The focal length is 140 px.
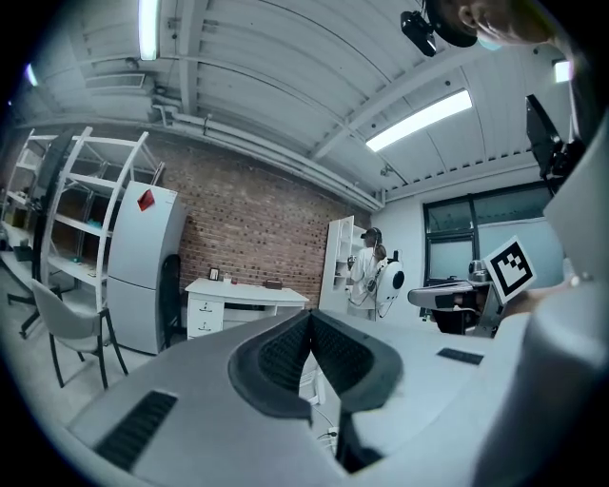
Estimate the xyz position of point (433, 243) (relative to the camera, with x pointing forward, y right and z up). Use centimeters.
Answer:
(211.7, 232.5, -4.9)

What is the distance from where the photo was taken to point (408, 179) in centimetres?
218.9

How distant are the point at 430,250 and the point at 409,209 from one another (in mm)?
858

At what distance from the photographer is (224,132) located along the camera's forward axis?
4.475 ft

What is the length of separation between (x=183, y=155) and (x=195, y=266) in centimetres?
143.8

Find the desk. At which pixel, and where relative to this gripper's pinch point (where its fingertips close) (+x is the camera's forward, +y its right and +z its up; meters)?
(245,291), offset (1.257, -0.637, -0.465)

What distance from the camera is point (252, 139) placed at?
4.759 ft

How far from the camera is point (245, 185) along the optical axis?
1.77 m

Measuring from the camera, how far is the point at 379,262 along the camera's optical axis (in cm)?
138.3

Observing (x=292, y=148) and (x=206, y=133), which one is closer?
(x=206, y=133)

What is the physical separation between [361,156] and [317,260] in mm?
1786

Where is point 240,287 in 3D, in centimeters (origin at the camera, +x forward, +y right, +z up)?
(148.1, -73.6, -52.1)

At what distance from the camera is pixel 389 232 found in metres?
2.63

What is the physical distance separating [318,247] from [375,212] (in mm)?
1690

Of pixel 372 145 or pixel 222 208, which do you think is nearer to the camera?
pixel 372 145

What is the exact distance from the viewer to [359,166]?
219.9cm

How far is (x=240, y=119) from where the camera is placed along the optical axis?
1.50 meters

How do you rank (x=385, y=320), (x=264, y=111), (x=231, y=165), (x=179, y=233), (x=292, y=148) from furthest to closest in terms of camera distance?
(x=385, y=320)
(x=292, y=148)
(x=231, y=165)
(x=264, y=111)
(x=179, y=233)
